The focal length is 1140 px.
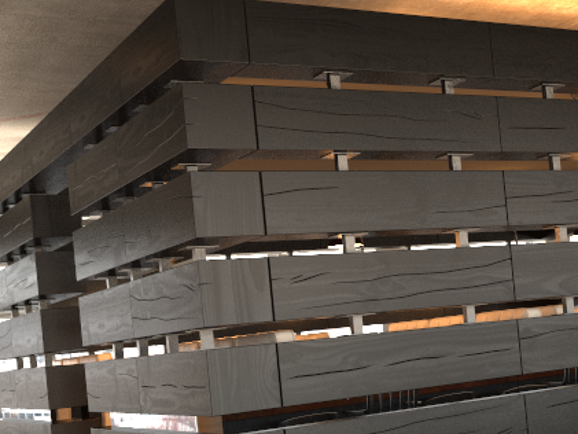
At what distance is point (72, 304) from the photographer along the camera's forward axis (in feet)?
36.4

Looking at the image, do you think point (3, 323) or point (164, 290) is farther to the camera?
point (3, 323)

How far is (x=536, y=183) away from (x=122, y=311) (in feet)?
7.35

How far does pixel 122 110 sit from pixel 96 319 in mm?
1325

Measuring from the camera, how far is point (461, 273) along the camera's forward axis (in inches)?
230

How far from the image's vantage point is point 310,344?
5.55 metres

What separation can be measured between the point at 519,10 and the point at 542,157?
134cm

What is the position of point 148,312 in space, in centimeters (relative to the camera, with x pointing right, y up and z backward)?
(-63, -47, -626)

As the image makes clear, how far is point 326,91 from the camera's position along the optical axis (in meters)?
5.73

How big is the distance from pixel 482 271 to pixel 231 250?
585 cm

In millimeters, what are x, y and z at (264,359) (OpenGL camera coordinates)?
(-101, -629, -5483)

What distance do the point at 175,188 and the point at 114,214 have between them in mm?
1139

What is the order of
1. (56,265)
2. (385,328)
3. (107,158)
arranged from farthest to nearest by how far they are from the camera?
(385,328) → (56,265) → (107,158)

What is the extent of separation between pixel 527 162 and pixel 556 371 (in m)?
5.28

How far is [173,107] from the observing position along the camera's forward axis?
18.6 ft

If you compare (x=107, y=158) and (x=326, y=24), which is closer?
(x=326, y=24)

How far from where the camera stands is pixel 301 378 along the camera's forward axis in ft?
18.1

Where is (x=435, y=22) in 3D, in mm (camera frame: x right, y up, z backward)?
(694, 979, -5962)

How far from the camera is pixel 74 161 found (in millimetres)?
7582

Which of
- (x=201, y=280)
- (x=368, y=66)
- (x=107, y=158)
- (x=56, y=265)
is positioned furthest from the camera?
(x=56, y=265)

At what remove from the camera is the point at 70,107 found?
299 inches

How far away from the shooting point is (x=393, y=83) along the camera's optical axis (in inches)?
241

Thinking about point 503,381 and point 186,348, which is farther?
point 186,348
